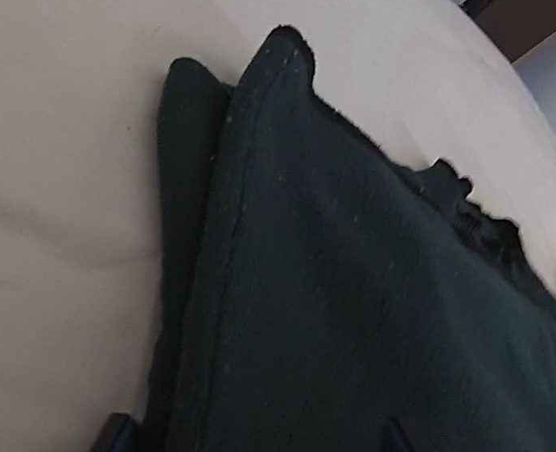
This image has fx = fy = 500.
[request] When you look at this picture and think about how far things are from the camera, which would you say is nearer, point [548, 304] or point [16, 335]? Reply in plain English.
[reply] Between point [548, 304] and point [16, 335], the one closer to the camera is point [16, 335].
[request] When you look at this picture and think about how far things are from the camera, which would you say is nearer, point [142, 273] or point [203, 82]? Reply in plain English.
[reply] Between point [142, 273] and point [203, 82], the one closer to the camera is point [142, 273].
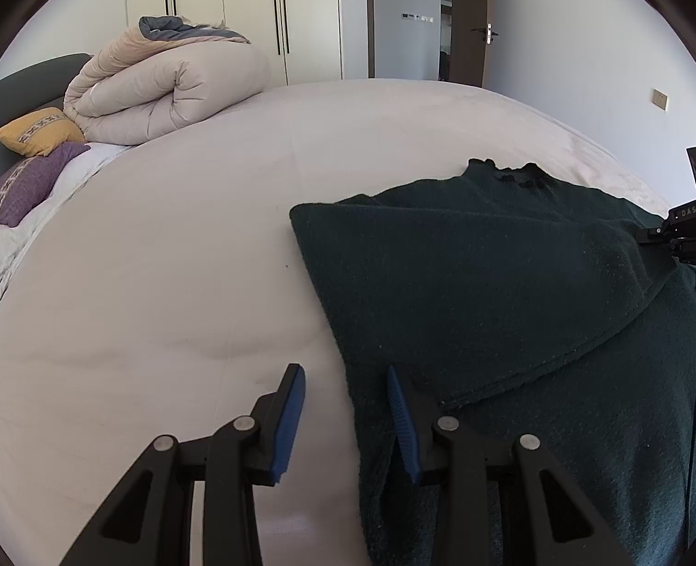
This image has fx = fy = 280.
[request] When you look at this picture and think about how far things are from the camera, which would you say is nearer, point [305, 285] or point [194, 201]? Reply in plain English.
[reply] Between point [305, 285] and point [194, 201], the one closer to the camera is point [305, 285].
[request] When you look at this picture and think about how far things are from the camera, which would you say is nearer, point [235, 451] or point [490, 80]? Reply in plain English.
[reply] Between point [235, 451] and point [490, 80], the one closer to the camera is point [235, 451].
